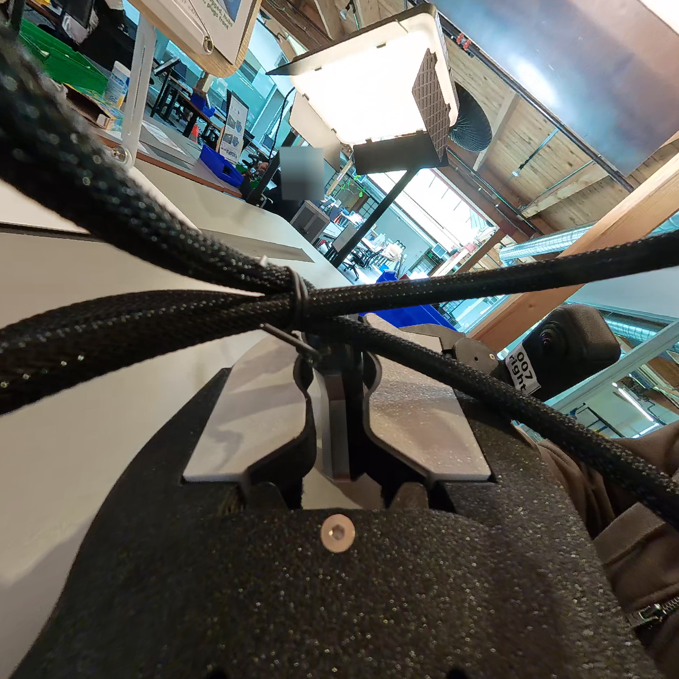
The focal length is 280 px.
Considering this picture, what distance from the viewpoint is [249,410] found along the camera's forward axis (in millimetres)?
78

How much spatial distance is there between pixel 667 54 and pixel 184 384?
2640 mm

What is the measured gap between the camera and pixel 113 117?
4.486ft

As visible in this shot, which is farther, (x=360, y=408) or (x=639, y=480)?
(x=360, y=408)

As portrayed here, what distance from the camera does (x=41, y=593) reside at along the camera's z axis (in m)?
0.089

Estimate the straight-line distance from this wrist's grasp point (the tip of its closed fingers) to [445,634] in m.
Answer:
0.117

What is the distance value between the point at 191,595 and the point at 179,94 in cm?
616.9

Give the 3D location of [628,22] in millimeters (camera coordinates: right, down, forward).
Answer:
(1498, -1643, 1474)

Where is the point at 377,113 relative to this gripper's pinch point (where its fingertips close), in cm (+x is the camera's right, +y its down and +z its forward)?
(7.7, -44.3, 42.7)

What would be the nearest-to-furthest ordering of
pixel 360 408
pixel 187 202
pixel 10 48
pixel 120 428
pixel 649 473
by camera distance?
pixel 10 48, pixel 649 473, pixel 360 408, pixel 120 428, pixel 187 202

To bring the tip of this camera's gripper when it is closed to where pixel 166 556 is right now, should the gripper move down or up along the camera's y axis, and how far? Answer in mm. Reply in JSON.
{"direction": "down", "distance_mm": 45}

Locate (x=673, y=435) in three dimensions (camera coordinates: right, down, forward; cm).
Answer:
(35.7, 10.3, 30.4)

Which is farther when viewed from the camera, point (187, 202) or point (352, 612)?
point (187, 202)

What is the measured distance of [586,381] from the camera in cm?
271.2

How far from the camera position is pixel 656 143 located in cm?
152.7

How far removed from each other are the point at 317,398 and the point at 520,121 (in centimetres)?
512.5

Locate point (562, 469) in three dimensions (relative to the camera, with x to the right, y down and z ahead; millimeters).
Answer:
(256, 149, 327)

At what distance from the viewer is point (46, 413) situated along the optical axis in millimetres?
122

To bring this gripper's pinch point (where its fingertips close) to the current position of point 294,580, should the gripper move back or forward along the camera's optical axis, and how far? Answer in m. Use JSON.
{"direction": "back", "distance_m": 0.100}

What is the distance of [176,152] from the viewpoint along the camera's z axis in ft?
6.235

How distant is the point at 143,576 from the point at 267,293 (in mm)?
57

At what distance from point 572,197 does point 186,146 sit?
493.5 cm

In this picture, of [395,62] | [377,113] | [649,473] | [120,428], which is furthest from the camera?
[377,113]

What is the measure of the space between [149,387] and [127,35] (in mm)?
4237

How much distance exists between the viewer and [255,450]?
0.068 m

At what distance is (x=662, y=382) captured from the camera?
12.664ft

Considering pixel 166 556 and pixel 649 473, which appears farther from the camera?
pixel 649 473
